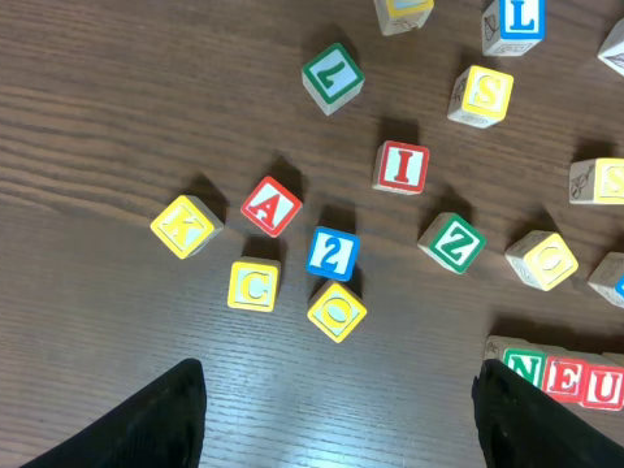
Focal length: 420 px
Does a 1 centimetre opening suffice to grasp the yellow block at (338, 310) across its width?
No
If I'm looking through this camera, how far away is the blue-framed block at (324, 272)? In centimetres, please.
27.4
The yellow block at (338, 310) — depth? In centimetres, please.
27.6
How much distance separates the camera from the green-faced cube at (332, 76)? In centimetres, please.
26.8
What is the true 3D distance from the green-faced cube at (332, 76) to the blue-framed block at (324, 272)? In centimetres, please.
12.5
